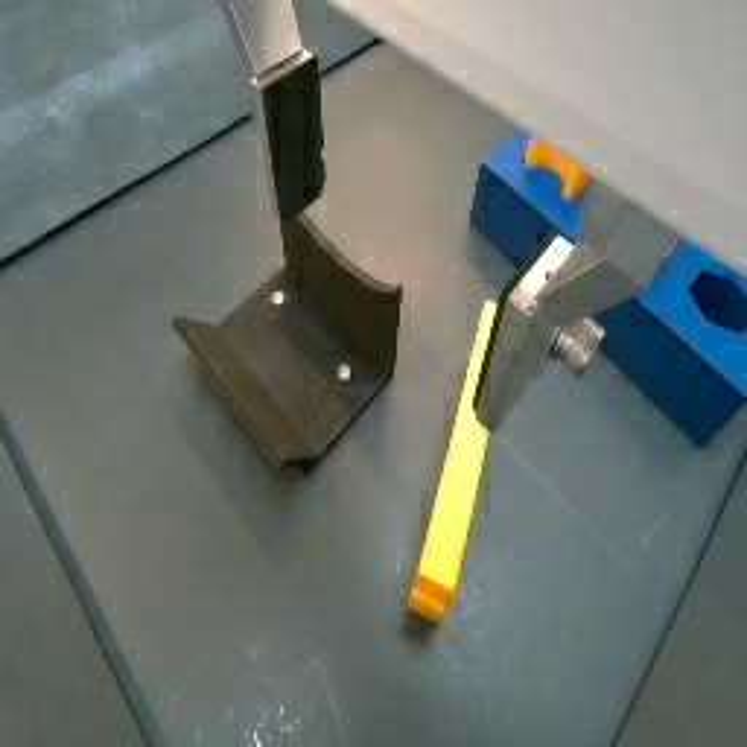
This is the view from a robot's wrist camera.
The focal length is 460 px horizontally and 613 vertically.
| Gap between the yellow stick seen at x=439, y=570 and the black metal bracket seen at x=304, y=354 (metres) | 0.047 |
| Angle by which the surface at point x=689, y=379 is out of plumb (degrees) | 0 |
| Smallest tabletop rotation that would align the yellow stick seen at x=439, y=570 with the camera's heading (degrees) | 18 |
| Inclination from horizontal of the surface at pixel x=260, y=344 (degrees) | 1 |
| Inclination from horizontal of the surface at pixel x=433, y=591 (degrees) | 76 |
